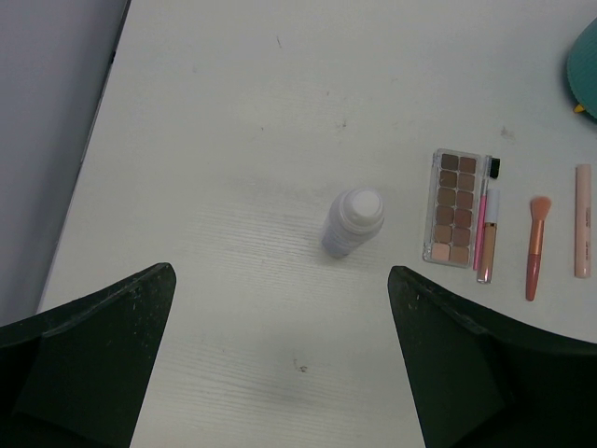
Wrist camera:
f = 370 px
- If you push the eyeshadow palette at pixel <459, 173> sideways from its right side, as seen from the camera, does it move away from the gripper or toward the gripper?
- toward the gripper
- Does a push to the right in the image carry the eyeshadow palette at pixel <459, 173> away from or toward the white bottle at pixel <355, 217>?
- away from
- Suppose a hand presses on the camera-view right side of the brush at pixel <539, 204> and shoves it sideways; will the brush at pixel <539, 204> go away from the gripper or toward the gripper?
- toward the gripper
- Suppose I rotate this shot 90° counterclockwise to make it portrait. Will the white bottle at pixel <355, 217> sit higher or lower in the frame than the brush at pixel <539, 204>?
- lower
